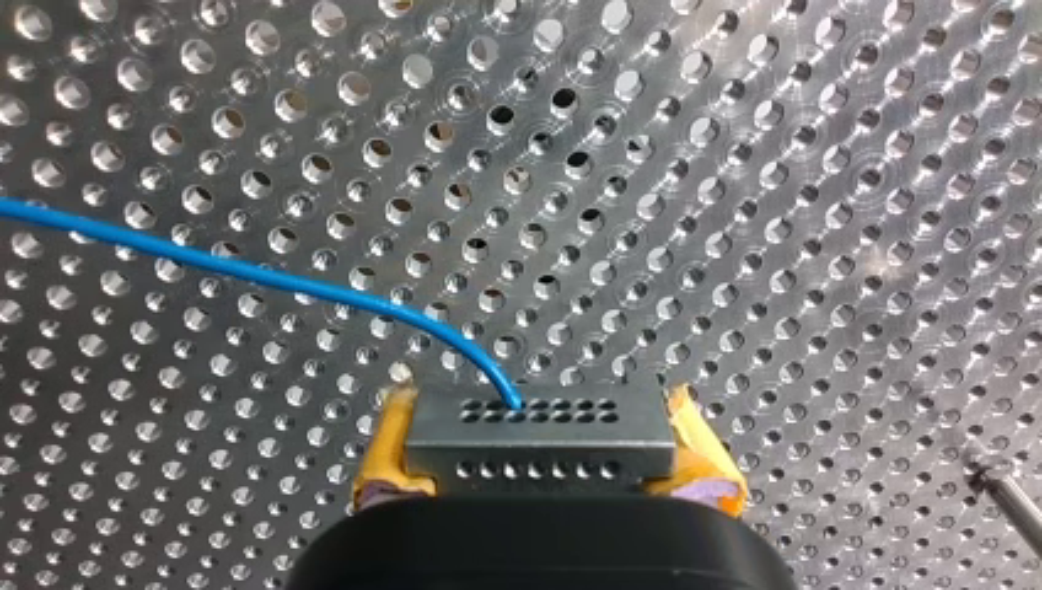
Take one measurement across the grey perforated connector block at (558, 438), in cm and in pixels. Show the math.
True span ≈ 4.0 cm
Edge pixels: (409, 438), (672, 438)
Apparent span = 672 - 409 = 263 px
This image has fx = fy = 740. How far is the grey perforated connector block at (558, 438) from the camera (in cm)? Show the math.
Depth = focal length * true span / apparent span = 740 * 4.0 / 263 = 11.3 cm
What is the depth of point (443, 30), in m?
0.22
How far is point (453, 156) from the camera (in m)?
0.23
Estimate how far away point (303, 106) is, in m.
0.23
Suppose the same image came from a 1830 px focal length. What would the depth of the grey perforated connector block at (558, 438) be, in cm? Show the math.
Depth = focal length * true span / apparent span = 1830 * 4.0 / 263 = 27.8 cm
